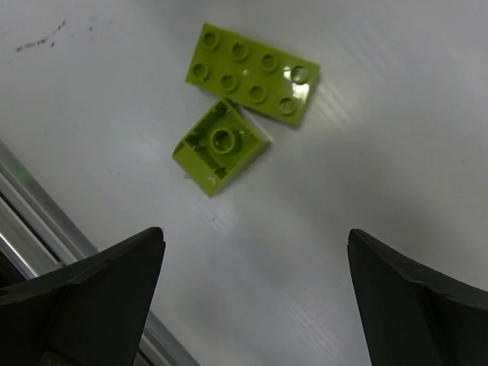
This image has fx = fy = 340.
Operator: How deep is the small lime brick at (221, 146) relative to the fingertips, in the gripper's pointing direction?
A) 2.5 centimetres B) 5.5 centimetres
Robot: B
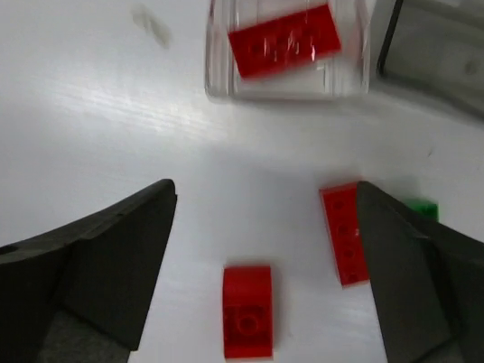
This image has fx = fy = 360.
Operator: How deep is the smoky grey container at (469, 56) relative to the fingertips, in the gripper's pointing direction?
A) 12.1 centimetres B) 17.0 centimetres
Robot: A
